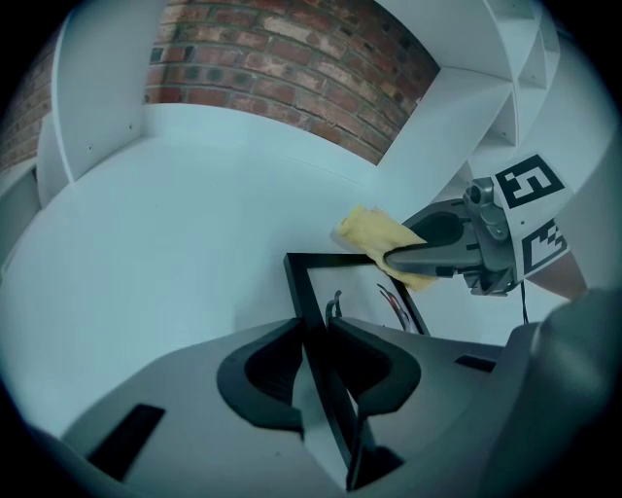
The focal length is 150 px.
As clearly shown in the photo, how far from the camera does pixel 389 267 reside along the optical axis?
164 mm

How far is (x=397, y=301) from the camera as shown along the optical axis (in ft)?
0.501

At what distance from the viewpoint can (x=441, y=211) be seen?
137mm

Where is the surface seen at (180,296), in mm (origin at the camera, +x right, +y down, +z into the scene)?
(-87, 32, 76)

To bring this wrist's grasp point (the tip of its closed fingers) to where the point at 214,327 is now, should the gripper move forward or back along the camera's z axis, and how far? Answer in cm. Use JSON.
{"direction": "back", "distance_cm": 3.5}

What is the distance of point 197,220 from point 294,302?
118 millimetres

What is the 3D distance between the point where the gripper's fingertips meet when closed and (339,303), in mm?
20

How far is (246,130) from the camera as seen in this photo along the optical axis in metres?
0.275

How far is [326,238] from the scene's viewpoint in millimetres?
180

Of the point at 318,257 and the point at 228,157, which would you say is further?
the point at 228,157

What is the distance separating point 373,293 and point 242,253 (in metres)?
0.130

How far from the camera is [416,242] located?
0.138 metres

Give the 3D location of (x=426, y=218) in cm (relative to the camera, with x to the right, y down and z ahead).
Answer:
(13.7, -3.6, 14.9)

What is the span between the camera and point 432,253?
0.389 feet

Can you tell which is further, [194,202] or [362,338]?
[194,202]

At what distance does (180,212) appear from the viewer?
0.376 ft

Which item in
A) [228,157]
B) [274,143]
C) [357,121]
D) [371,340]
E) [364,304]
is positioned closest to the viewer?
[371,340]

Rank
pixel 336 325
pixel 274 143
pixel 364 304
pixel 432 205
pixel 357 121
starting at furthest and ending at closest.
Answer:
pixel 357 121, pixel 274 143, pixel 432 205, pixel 364 304, pixel 336 325

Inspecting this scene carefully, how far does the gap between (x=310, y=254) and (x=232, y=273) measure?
6.8cm

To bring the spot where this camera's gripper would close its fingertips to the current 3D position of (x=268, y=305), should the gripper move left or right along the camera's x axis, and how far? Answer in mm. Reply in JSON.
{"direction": "left", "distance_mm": 39}

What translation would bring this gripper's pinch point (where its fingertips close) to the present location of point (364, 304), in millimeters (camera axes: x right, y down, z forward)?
(41, -1, 18)

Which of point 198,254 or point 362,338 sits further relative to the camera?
point 198,254

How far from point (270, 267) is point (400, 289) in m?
0.162

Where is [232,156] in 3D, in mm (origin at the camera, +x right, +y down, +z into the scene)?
(-153, -179, 237)

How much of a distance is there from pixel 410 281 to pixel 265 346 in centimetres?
18.7

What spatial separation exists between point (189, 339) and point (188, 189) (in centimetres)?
16.4

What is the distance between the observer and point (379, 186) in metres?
0.430
